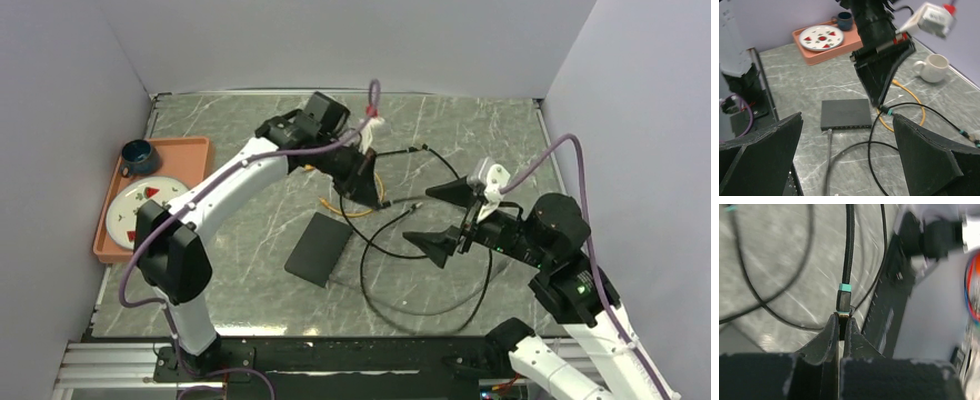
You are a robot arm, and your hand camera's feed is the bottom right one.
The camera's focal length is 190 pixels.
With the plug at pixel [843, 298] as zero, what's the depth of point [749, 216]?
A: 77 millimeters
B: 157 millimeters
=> B
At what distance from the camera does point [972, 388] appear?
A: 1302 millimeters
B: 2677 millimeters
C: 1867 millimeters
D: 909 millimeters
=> D
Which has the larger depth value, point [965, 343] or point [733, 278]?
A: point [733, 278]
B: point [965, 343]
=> B
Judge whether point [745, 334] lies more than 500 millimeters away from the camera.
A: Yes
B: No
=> B
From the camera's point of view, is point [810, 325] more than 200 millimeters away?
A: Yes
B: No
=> A
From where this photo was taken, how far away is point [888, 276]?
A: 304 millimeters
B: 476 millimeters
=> B
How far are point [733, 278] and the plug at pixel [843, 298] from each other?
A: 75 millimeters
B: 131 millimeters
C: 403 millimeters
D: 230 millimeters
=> D
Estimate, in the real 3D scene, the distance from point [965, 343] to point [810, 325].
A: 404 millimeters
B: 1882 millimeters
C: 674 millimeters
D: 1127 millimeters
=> C
